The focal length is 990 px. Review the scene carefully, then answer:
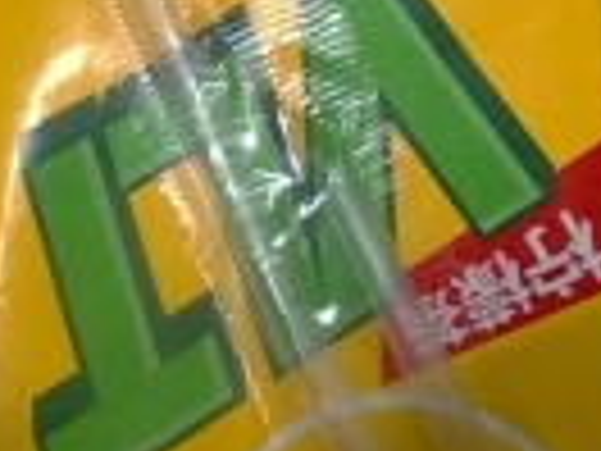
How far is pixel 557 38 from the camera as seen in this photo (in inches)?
3.31

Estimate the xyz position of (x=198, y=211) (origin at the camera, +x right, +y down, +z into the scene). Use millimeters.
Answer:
(-8, -1, 77)

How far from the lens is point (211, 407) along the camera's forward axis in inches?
2.94

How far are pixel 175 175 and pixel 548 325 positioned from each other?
0.03m

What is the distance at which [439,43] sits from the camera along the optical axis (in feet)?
0.27

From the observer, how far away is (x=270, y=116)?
7.9cm

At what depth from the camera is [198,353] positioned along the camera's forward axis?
0.247 ft

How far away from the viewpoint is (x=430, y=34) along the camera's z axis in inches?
3.24

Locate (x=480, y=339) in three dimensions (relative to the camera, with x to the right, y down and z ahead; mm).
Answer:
(13, 9, 78)

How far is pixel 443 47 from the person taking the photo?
0.08 meters

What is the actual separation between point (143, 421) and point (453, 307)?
25 mm

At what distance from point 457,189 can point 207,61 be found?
22 millimetres

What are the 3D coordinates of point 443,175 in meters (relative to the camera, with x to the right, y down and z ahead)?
(0.011, -0.004, 0.080)

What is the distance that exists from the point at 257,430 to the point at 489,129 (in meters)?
0.03

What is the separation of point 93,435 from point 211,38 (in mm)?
33

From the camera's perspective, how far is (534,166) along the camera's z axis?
0.08m

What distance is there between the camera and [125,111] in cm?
7.8
